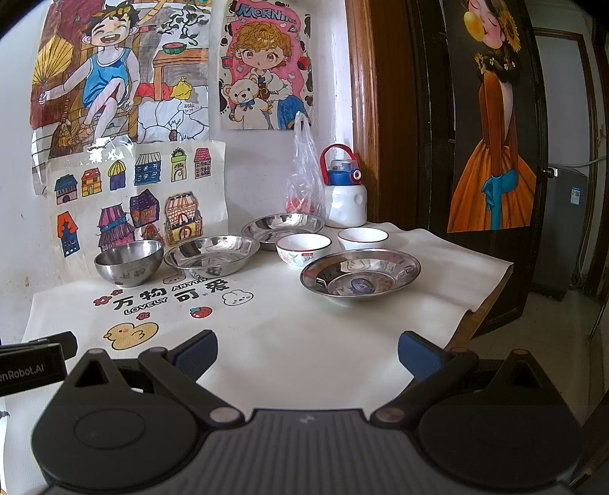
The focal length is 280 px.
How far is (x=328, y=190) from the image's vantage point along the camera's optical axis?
621mm

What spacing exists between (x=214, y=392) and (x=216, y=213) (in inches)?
17.16

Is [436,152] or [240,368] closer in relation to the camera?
[240,368]

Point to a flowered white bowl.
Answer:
(303,248)

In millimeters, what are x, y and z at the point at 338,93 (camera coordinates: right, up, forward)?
(86, 475, 677)

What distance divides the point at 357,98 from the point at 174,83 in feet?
1.459

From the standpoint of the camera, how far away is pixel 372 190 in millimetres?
697

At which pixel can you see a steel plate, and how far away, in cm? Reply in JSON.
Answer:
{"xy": [211, 254], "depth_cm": 48.0}

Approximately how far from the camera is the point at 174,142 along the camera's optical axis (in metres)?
0.470

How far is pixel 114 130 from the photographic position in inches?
15.01

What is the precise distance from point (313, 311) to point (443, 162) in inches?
29.29

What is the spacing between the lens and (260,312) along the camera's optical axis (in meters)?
0.325

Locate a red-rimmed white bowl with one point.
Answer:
(362,238)

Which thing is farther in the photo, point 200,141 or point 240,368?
point 200,141

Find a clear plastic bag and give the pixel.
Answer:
[305,175]

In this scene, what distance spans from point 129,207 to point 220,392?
0.411 metres

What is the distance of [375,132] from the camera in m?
0.635

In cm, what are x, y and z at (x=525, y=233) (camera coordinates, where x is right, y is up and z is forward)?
(102.7, 14.8, 103.5)

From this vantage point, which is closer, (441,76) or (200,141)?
(200,141)

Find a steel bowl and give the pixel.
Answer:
(128,262)

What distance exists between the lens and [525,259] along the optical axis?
1.096 m

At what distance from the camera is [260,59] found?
52.0 cm
